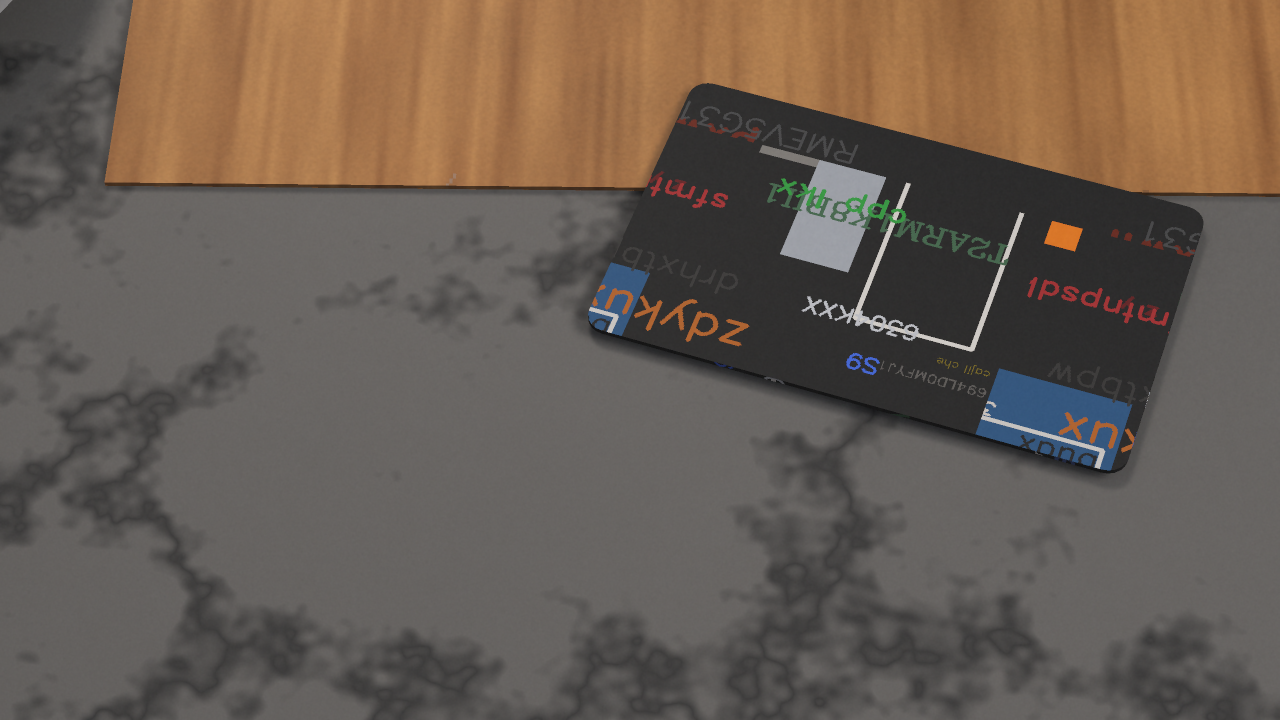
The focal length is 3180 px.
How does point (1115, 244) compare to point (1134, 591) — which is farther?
point (1115, 244)

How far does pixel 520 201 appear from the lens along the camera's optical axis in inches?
20.07

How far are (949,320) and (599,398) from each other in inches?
2.20

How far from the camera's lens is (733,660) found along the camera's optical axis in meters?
0.458

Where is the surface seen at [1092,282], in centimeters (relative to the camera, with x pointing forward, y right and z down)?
(49.7, 7.1, -1.2)

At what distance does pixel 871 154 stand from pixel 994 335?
4.1cm

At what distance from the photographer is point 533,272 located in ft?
1.644

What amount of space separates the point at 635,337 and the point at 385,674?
6.9 cm

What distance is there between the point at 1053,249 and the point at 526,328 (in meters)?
0.084

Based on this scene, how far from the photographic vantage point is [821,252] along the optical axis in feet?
1.643

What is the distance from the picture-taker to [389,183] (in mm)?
511

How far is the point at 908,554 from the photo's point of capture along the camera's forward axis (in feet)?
1.537

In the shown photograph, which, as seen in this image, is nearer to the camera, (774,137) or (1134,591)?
(1134,591)

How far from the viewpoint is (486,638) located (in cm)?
46.1

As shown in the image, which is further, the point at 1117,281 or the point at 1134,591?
the point at 1117,281

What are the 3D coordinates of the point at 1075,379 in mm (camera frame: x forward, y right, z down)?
(485, 66, 3)

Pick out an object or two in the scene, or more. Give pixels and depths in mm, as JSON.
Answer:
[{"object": "card", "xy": [902, 275], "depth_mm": 498}]

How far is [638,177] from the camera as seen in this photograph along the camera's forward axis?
0.512 meters
